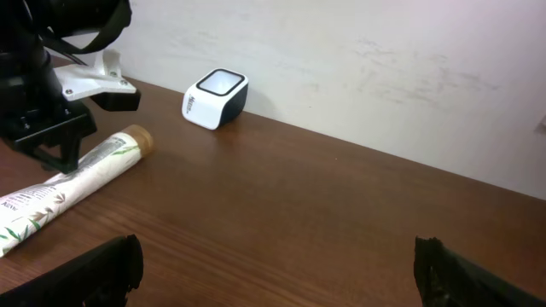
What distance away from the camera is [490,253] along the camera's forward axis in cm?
37.7

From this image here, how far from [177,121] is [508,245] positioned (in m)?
0.584

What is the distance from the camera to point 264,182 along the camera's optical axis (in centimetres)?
42.0

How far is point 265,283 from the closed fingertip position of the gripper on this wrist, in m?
0.202

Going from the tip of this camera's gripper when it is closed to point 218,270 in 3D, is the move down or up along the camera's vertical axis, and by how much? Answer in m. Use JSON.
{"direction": "down", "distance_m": 0.083}

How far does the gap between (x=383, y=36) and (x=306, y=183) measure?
1.007 ft

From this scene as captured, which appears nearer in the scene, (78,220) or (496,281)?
(496,281)

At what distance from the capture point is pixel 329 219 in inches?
14.77

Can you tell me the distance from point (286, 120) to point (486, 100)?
1.257ft

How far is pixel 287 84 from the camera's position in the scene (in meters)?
0.596

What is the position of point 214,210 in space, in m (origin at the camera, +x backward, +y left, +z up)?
(-0.348, 0.070, -0.073)

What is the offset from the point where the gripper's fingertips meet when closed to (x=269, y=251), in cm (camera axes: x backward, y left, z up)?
(-21.4, 0.1, -7.5)

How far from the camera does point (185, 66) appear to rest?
0.646 metres

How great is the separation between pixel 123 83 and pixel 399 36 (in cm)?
45.7

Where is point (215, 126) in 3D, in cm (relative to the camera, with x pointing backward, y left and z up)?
(-52.7, 10.5, 4.9)

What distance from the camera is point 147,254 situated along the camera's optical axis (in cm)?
27.5

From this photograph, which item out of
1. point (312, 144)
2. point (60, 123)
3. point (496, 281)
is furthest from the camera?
point (312, 144)

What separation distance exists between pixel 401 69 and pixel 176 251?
0.489m

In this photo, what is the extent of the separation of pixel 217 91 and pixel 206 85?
0.031 m

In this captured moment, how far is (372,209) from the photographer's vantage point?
0.414 metres

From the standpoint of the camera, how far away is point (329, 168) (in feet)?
1.620

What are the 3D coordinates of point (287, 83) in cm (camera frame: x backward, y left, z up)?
(-59.5, -3.5, 14.7)

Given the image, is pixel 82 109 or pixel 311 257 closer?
pixel 82 109

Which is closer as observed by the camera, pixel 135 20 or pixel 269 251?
pixel 269 251

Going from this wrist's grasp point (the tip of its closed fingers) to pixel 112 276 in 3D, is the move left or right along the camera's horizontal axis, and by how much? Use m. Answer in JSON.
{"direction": "left", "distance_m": 0.048}

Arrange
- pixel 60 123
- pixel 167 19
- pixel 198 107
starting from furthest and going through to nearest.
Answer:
pixel 167 19 → pixel 198 107 → pixel 60 123

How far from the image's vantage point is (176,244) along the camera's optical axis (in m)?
0.292
